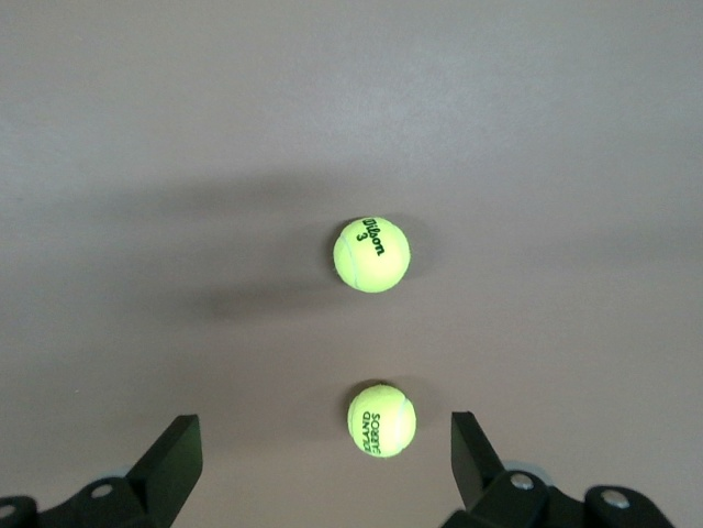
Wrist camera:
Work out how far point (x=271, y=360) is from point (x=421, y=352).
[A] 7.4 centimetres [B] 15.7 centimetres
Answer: B
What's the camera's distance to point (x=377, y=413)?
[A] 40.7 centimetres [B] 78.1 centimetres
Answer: A
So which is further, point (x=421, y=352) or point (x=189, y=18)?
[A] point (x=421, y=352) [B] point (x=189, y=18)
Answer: A
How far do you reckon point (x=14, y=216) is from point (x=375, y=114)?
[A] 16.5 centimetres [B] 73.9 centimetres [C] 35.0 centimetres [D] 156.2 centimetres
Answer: C
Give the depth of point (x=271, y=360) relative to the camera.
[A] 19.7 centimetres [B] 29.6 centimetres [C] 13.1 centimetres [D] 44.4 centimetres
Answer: D
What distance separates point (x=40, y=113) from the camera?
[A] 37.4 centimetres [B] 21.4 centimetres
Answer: A
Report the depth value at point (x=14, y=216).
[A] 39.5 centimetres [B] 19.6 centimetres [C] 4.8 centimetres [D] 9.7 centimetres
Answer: A
